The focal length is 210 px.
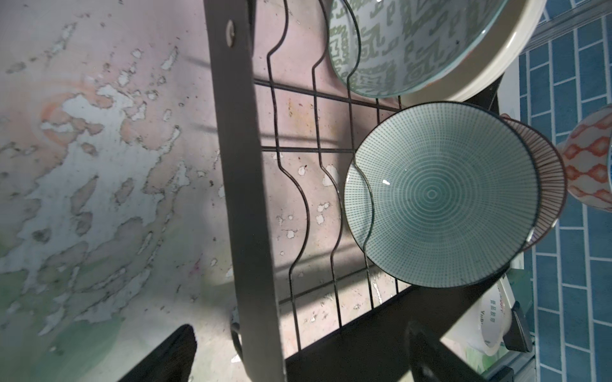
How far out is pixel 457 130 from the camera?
0.500ft

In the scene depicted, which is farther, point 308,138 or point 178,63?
point 308,138

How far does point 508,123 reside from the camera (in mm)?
137

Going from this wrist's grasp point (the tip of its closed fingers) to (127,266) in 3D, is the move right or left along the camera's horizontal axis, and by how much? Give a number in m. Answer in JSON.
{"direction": "left", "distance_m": 0.088}

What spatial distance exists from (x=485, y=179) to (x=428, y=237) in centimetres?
5.3

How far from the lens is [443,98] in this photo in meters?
0.173

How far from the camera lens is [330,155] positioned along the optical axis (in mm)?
188

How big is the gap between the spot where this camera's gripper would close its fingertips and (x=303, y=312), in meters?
0.079

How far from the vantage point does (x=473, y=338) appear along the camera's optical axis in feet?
0.823

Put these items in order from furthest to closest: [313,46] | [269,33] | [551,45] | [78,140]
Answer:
[551,45], [313,46], [269,33], [78,140]

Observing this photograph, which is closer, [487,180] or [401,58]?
[487,180]

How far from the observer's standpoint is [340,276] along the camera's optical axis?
19.1 centimetres

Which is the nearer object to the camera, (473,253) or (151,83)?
(151,83)

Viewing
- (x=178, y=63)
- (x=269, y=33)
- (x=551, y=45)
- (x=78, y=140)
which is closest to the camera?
(x=78, y=140)

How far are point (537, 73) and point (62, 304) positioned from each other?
0.978 m

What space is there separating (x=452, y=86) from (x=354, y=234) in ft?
0.435

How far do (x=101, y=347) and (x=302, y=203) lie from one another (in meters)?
0.138

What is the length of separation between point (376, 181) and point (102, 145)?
181 mm

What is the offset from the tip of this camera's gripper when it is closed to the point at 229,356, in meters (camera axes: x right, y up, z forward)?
(-0.043, -0.037, 0.044)

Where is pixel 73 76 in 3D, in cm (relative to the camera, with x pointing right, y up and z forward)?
(-10.8, 6.0, 10.4)

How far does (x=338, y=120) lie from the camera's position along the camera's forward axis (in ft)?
0.640

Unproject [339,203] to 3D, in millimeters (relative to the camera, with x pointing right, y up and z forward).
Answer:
(37, 4, 193)

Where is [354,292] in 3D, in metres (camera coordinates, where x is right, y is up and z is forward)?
(0.052, -0.073, 0.199)

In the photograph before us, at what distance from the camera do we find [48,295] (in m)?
0.097

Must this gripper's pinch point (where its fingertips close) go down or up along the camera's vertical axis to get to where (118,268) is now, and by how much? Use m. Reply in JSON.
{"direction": "up", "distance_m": 0.022}

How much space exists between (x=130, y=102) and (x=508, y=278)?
0.603 metres

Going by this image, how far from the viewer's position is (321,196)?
0.182 meters
